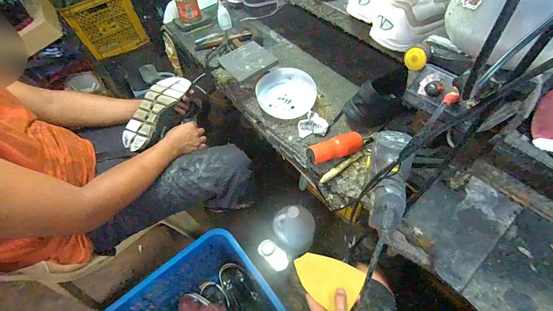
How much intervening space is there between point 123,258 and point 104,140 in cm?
60.8

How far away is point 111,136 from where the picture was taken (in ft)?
2.421

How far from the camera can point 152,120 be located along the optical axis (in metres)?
0.756

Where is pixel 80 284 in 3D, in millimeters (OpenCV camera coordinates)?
(-723, 476, 933)

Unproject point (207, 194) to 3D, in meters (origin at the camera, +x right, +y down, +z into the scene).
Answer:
(-0.187, 0.105, 0.686)

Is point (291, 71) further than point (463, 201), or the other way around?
point (291, 71)

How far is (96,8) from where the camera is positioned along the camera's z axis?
1.338m

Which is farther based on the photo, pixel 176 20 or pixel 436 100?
pixel 176 20

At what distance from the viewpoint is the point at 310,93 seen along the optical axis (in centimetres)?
64.7

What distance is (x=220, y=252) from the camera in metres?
0.955

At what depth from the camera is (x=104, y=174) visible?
1.698ft

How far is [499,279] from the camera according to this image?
1.331 feet

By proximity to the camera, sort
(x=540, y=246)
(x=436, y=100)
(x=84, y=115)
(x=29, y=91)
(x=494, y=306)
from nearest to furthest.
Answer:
(x=436, y=100) → (x=494, y=306) → (x=540, y=246) → (x=29, y=91) → (x=84, y=115)

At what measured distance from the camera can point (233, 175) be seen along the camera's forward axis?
71.9cm

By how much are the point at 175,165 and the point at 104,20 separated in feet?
4.077

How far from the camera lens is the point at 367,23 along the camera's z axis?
1.662ft

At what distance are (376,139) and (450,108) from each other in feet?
0.570

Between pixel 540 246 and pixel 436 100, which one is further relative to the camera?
pixel 540 246

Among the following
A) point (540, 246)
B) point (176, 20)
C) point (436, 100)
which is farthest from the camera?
point (176, 20)

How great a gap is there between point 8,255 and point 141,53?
1.354 m

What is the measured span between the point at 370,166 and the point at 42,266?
33.47 inches

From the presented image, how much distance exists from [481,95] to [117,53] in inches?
67.79

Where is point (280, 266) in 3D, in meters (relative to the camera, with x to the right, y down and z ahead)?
(0.012, 0.367, 0.838)
